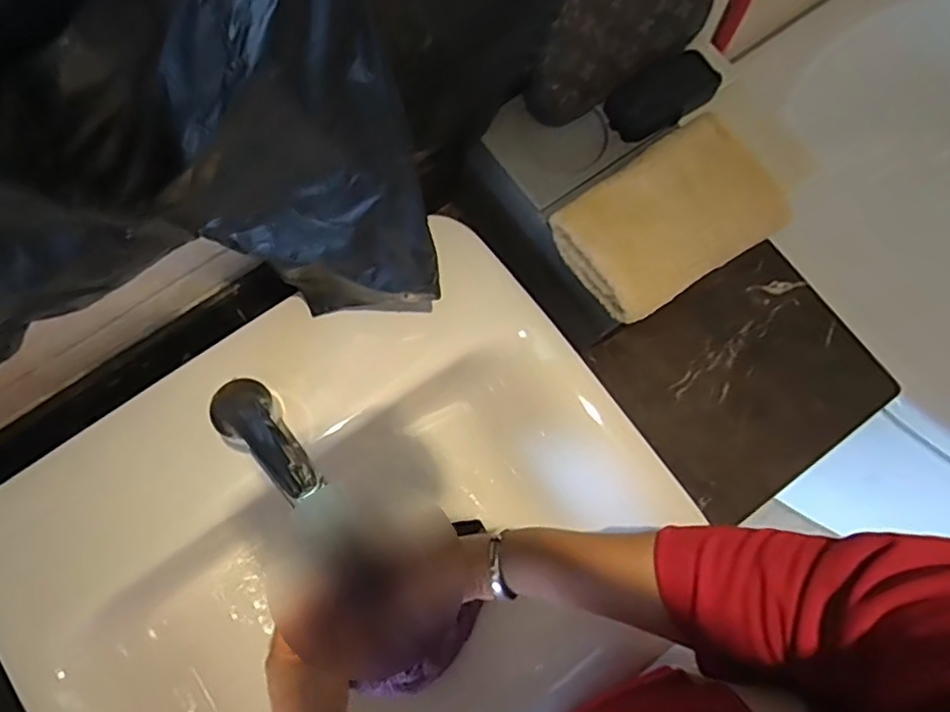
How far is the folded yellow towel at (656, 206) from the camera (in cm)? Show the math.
Opposite edges: (578, 279), (760, 157)
Real size ≈ 19.2 cm
Apparent size = √((760 - 578)² + (279 - 157)²) = 219 px
Focal length ≈ 630 px
Depth = focal length · real size / apparent size = 630 · 19.2 / 219 = 55.2 cm
